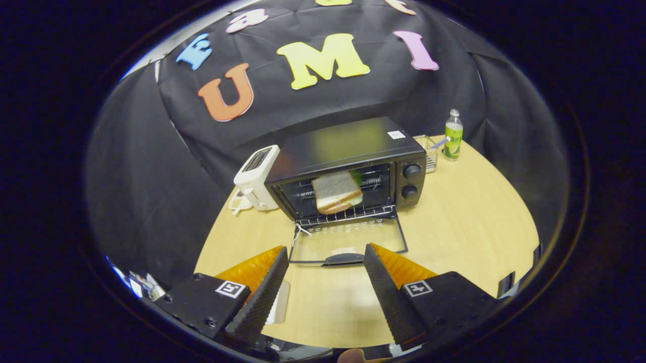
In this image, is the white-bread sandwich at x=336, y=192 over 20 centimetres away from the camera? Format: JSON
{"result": true}
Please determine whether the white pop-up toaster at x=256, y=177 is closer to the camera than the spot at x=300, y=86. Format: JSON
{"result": true}
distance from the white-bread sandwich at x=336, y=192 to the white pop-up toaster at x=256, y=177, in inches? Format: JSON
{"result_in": 9.0}
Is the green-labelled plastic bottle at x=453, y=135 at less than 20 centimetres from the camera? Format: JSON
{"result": false}
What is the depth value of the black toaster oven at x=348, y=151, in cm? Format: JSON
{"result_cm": 31.8}
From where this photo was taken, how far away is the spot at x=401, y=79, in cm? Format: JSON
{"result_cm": 51.7}
